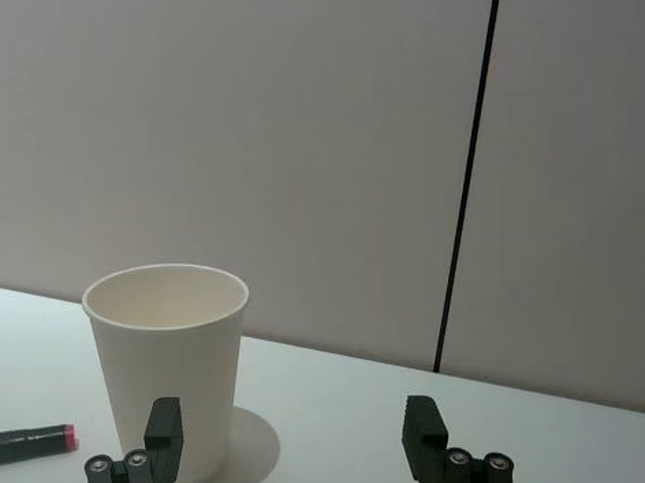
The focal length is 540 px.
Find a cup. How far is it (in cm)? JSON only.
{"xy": [179, 354], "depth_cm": 26.1}
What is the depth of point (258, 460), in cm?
33.7
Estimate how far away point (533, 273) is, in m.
0.387
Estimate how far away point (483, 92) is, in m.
0.356
